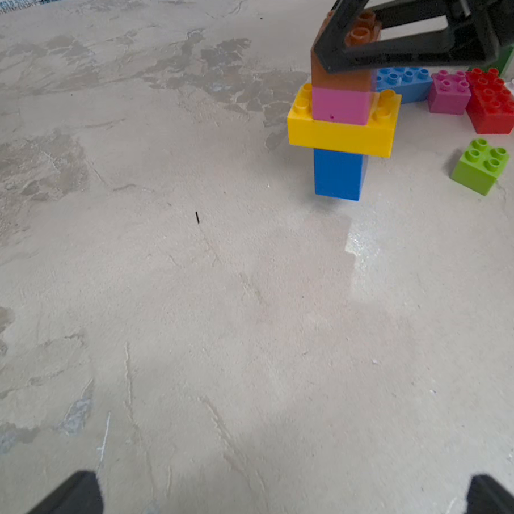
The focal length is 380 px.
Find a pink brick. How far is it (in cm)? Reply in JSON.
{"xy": [341, 106], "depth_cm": 21.9}
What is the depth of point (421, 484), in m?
0.19
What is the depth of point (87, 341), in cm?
22.8
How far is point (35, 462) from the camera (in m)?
0.19
